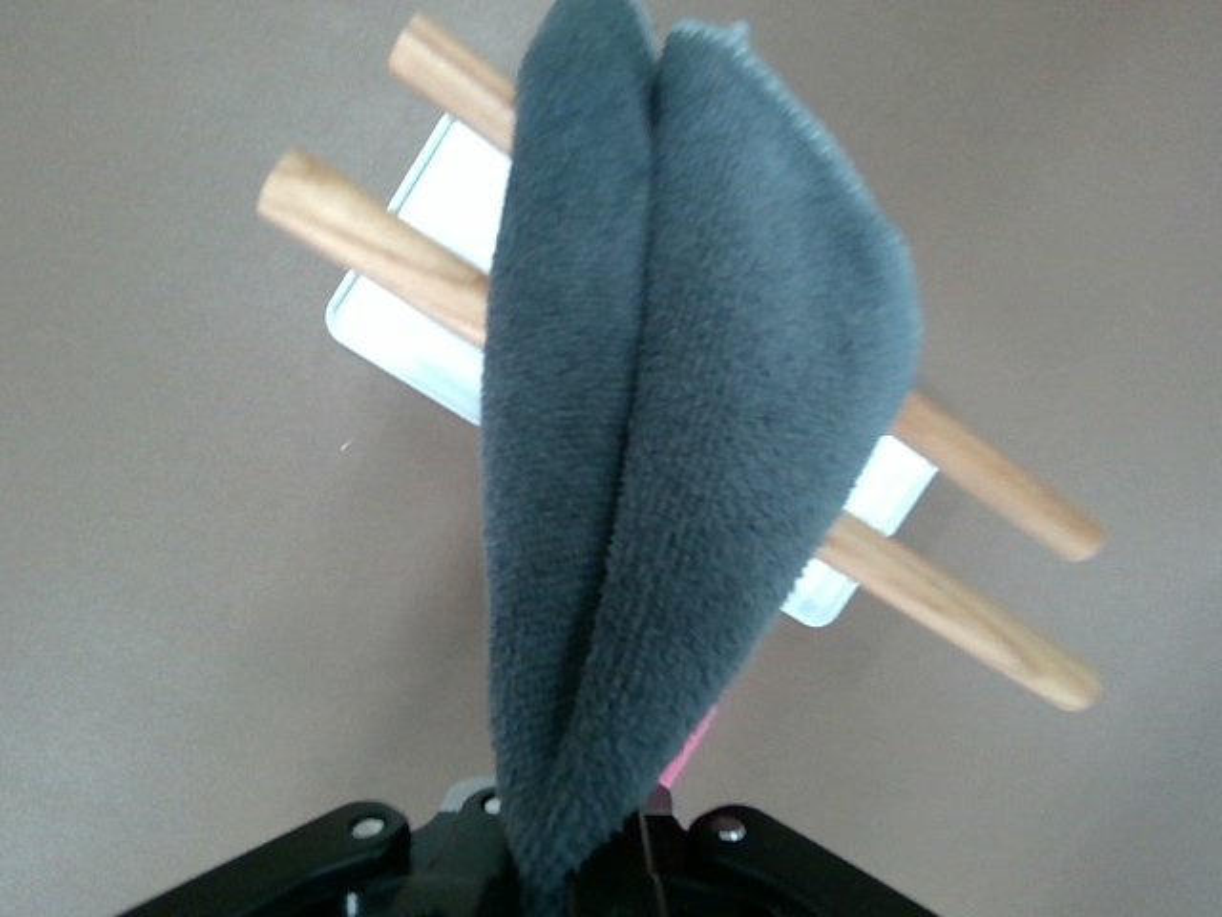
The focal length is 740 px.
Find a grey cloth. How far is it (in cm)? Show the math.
Pixel: (701, 335)
Endpoints: (485, 448), (852, 481)
Span in pixels = sqrt((852 - 485)**2 + (481 - 448)**2) = 368 px
True span ~ 5.8 cm
Distance from the camera = focal length * true span / span in pixels = 740 * 5.8 / 368 = 11.7 cm
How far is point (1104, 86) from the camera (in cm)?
30.6
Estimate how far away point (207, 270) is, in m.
0.26
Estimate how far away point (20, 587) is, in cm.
27.0
